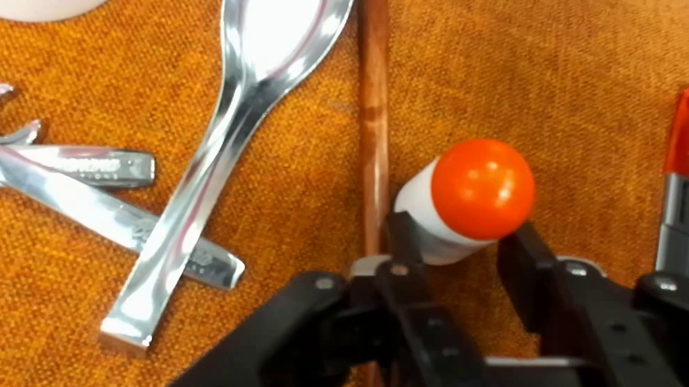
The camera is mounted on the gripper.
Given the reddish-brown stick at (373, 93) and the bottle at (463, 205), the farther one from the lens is the reddish-brown stick.
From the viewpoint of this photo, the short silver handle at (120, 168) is 178 mm away.
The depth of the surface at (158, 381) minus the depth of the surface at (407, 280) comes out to 44 mm.
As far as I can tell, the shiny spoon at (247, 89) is 188 mm from the camera.
